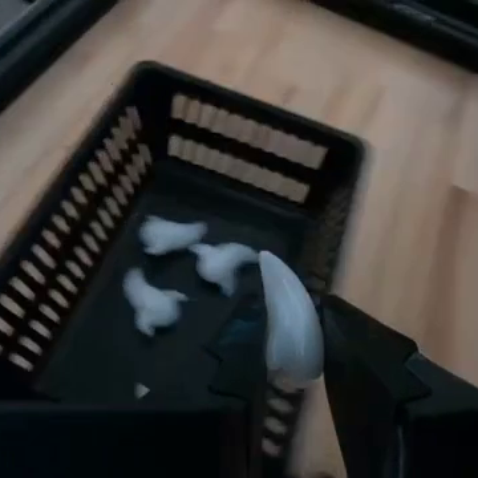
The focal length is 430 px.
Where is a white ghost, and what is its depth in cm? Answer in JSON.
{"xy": [153, 300], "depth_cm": 19.0}
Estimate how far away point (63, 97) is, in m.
0.24
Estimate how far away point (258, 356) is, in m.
0.07
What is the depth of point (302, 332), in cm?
9.8
